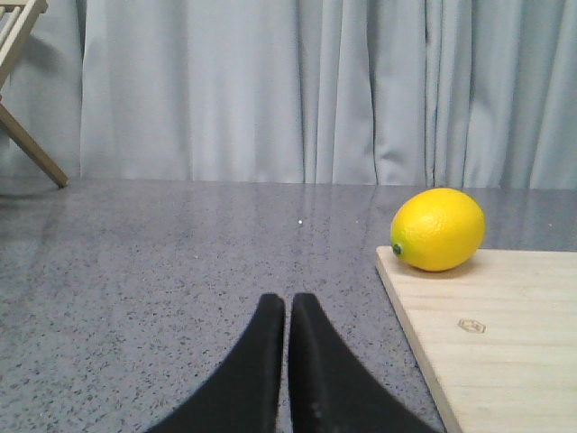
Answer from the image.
Q1. How much distance lies between the spot at pixel (56, 146) and the spot at pixel (398, 36), point to point in inches? Round it.
A1. 23 inches

Q2. Can you tell me which is farther away, the spot at pixel (450, 23) or the spot at pixel (479, 266)?
A2. the spot at pixel (450, 23)

Q3. Does the spot at pixel (426, 152) fall at a range of less than 40 inches from the camera?
A3. yes

